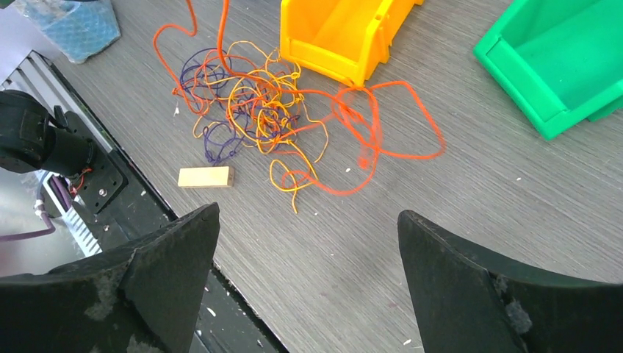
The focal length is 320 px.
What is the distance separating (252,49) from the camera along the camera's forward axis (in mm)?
458

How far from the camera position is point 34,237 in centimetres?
49.0

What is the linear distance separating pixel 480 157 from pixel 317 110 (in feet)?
0.638

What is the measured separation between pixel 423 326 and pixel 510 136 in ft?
0.934

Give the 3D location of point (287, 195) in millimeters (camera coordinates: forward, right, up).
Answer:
(383, -31, -22)

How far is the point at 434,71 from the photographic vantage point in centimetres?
36.9

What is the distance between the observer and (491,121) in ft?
1.100

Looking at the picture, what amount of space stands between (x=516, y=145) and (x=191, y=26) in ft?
1.613

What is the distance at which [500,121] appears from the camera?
1.091ft

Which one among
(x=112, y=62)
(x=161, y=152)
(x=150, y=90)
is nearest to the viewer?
(x=161, y=152)

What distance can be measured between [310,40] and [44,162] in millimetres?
397

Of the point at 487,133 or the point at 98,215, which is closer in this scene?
the point at 487,133

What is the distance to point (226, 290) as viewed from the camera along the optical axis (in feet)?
1.231

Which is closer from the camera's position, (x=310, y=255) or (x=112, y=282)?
(x=112, y=282)

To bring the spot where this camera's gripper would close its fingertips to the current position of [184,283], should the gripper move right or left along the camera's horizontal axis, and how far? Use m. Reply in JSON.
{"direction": "left", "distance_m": 0.042}

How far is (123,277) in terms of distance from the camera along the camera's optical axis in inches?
2.94

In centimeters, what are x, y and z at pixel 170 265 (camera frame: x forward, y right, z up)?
(9.9, -4.5, -2.8)

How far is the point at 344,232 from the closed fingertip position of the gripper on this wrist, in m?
0.211

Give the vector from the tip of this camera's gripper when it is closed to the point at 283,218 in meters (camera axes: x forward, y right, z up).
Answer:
(0.228, -0.032, -0.032)

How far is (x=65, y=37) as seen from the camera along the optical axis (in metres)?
0.514

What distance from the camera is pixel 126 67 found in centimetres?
53.0

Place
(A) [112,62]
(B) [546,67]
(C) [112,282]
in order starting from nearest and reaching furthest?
(C) [112,282] < (B) [546,67] < (A) [112,62]

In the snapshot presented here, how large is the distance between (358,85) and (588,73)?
23.0 cm

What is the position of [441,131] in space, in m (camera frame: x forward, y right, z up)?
(0.349, 0.141, 0.051)

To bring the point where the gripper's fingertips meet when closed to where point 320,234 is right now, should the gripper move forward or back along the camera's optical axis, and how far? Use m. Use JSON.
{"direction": "forward", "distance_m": 0.210}

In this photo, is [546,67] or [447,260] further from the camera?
[546,67]

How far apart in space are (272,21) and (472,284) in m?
0.468
